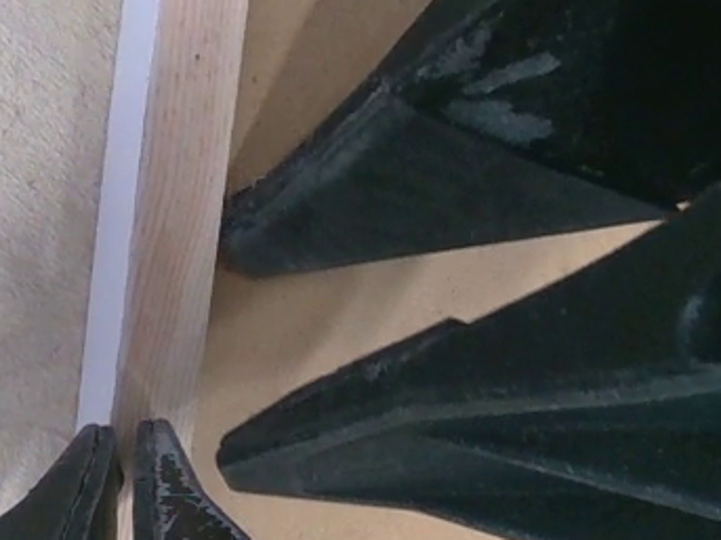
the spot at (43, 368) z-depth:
6.1 inches
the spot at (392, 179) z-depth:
5.5 inches
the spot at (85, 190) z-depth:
6.1 inches
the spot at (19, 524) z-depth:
3.6 inches
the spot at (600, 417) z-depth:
4.1 inches
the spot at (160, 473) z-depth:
4.4 inches
